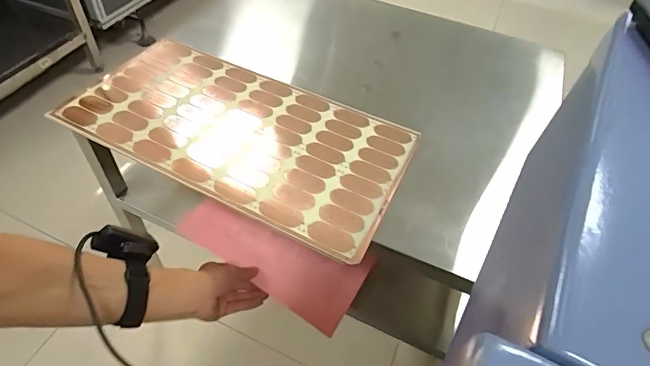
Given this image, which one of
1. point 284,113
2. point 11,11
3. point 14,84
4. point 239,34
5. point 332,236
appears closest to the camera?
point 332,236

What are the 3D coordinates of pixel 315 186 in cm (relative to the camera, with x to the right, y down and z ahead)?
(-1.3, 0.5, 53.1)

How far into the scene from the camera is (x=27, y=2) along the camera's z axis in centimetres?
165.5

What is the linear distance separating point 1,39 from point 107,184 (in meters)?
1.537

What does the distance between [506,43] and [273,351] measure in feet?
3.023

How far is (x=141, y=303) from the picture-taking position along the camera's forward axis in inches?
17.27

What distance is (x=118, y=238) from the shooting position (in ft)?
1.472

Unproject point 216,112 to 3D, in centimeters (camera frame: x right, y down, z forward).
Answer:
(-16.9, -10.9, 61.5)

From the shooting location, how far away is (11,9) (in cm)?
165.8

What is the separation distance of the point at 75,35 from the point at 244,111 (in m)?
1.355

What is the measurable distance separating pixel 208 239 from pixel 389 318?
0.325 m

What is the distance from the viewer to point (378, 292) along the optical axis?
69.6 cm

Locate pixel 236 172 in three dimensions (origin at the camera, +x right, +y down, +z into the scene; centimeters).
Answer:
(-11.8, -1.4, 53.5)

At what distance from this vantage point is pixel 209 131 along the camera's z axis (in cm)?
58.4

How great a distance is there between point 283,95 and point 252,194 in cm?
20.9

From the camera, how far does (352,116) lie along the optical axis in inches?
24.72

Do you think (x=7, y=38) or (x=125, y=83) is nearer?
(x=125, y=83)

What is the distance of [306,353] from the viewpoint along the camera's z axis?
1039mm

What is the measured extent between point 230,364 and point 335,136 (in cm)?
74.5

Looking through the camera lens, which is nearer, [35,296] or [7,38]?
[35,296]

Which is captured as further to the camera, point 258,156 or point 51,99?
point 51,99

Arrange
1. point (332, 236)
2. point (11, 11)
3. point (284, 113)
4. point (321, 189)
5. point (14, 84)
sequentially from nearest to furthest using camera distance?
point (332, 236) < point (321, 189) < point (284, 113) < point (14, 84) < point (11, 11)

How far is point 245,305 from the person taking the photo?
1.931 feet
